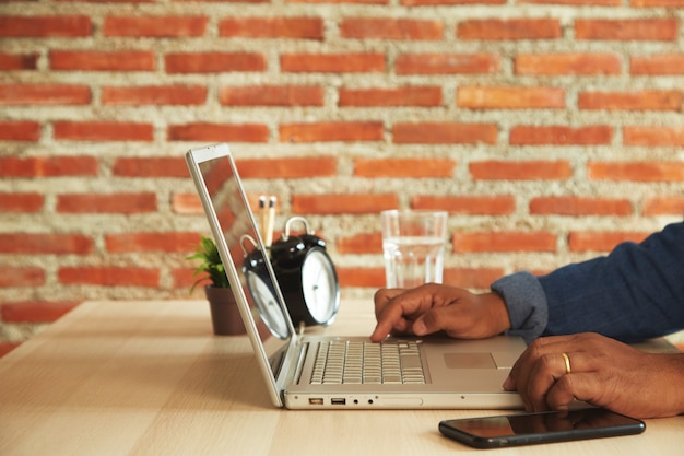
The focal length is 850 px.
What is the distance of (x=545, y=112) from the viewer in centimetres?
199

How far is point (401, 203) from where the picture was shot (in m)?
2.01

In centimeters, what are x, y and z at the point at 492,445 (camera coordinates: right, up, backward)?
(14, -20, -78)

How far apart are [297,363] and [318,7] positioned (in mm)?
1152

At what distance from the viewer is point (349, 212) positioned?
201cm

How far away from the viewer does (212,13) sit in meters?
1.97

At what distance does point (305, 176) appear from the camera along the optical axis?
2000 millimetres

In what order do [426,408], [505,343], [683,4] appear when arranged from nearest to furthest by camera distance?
[426,408] < [505,343] < [683,4]

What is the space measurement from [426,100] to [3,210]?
103 cm

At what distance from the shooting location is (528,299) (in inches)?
49.0

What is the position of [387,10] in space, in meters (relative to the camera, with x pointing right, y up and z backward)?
(0.10, 0.50, -1.97)

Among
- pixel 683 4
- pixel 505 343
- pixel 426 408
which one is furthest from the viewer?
pixel 683 4

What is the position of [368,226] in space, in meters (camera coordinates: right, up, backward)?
(0.06, 0.00, -2.01)

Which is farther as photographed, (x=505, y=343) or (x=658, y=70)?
(x=658, y=70)

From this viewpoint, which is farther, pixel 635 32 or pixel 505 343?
pixel 635 32

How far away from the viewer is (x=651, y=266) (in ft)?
4.19

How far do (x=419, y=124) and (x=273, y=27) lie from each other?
0.40 m

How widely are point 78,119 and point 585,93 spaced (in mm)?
1186

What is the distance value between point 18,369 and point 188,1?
3.68 feet

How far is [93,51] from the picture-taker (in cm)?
199

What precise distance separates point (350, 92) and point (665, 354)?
119cm

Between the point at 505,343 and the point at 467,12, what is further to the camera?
the point at 467,12

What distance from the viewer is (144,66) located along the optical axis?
6.52 ft
